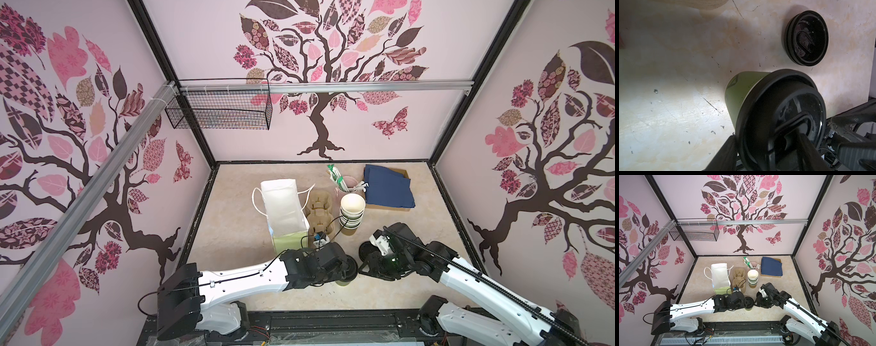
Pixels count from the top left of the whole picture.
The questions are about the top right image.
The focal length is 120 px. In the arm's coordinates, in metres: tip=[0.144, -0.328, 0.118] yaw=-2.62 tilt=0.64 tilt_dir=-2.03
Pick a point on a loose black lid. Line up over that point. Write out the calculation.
Loose black lid: at (806, 37)
Spot straight below the gripper: (765, 142)
Gap right in the image ≈ 0.151 m
Gap up in the image ≈ 0.096 m
Image right, in the arm's axes = (cos(yaw), sin(yaw)) = (cos(-2.62), sin(-2.62)) = (-0.867, -0.498)
Image up, in the arm's axes = (-sin(yaw), cos(yaw)) = (0.498, -0.867)
Move = gap right × image right + gap up × image up = 0.151 × (-0.867, -0.498) + 0.096 × (0.498, -0.867) = (-0.083, -0.158) m
Target = tip + move = (0.144, -0.328) + (-0.083, -0.158) = (0.061, -0.486) m
Distance to move = √((-0.083)² + (-0.158)²) = 0.178 m
Lined up before the move (within 0.02 m)? 0.178 ≥ 0.02, so no
